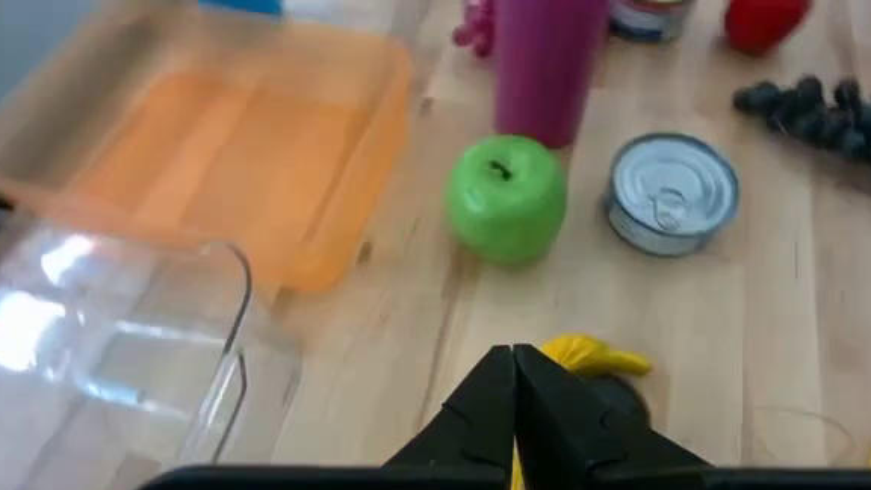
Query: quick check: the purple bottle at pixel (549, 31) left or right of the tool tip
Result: That's right.
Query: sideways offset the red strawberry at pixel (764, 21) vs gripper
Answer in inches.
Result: 9.1 inches to the right, more or less.
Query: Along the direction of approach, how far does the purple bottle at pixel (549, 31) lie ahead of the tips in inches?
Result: Approximately 9.6 inches.
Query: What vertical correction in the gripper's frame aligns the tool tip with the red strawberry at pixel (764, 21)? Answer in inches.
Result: It's 4.6 inches up.
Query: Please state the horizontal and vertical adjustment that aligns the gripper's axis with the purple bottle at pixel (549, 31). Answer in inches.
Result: It's 1.6 inches to the right and 3.8 inches up.
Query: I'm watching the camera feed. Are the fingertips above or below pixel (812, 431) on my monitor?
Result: In the photo, the fingertips are above pixel (812, 431).
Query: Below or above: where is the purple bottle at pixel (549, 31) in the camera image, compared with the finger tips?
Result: In the camera image, the purple bottle at pixel (549, 31) is above the finger tips.
